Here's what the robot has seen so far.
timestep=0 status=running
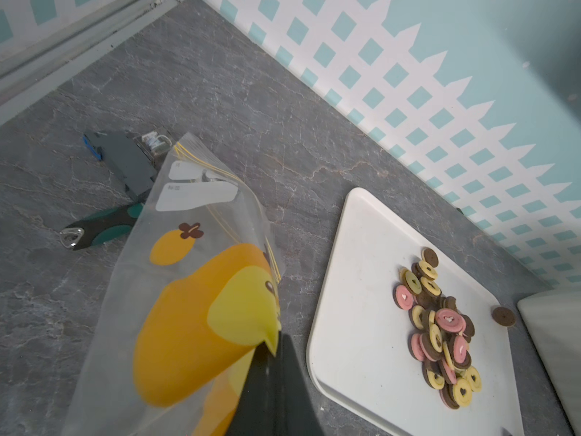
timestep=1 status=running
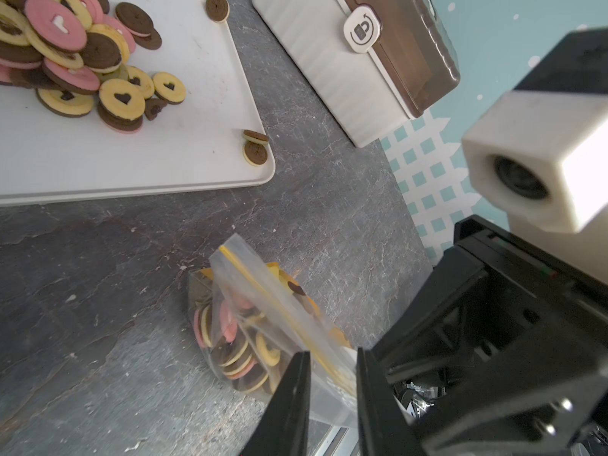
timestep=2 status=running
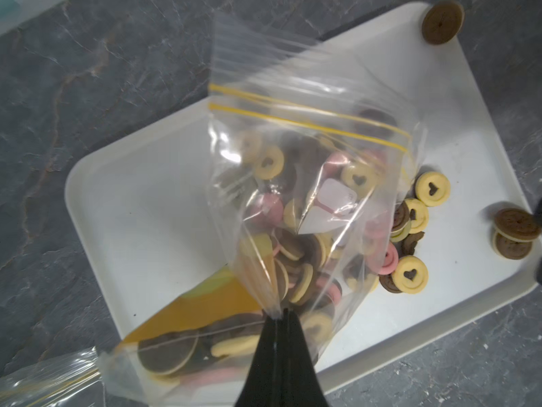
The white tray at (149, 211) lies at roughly 22.1 centimetres from the camera.
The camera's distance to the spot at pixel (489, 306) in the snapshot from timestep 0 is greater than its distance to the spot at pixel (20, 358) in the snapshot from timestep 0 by 33.5 centimetres.
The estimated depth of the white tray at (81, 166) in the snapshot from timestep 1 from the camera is 21.7 centimetres.
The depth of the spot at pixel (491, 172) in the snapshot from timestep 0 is 53.6 centimetres.
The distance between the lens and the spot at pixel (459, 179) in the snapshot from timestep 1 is 56.3 centimetres.
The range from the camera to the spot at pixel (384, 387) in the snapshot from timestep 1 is 7.3 centimetres.
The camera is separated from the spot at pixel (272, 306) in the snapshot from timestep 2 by 9.4 centimetres.
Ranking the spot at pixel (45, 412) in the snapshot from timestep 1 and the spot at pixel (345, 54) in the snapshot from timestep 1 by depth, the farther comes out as the spot at pixel (345, 54) in the snapshot from timestep 1.
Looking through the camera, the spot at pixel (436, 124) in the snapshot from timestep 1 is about 56.9 centimetres away.
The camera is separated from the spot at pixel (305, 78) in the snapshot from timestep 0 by 46.9 centimetres.
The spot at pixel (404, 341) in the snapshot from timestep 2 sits 21.4 centimetres from the camera.
